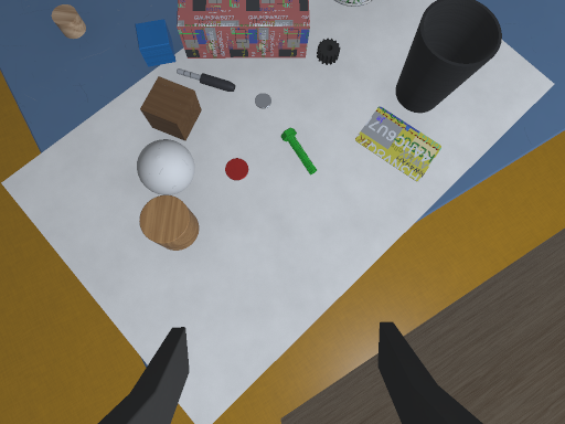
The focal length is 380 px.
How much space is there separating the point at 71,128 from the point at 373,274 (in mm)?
1037

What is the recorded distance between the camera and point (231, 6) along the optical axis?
0.402 m

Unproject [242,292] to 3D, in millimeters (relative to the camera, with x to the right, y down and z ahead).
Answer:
(-41, 82, 385)

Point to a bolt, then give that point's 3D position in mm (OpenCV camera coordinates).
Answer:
(298, 149), at (17, -68, 411)

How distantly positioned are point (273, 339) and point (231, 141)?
21.7 cm

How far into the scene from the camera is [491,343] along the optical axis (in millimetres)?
787

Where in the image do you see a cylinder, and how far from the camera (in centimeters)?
(169, 223), 34.8 centimeters

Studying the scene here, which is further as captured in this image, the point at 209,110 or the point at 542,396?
the point at 542,396

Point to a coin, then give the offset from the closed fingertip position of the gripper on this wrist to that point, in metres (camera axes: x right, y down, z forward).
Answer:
[236, 169], offset (-0.051, -0.091, 0.293)

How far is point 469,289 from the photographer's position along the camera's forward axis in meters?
1.253

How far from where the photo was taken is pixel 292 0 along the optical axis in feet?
1.331

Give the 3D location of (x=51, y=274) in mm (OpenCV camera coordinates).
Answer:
(-750, 202, 1222)

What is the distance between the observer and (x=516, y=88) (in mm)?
451

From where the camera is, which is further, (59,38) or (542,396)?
(542,396)

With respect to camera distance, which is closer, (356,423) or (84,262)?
(84,262)

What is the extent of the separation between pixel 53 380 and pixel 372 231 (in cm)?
119.5

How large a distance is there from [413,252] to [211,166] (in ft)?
3.358

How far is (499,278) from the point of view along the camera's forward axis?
1.194 metres

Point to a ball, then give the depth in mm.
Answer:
(166,167), 357 mm

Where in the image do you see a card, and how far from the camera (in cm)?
(398, 144), 42.9 cm

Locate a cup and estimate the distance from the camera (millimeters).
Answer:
[455,41], 393 millimeters

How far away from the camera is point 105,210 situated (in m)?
0.401

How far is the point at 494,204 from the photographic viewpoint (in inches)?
52.18
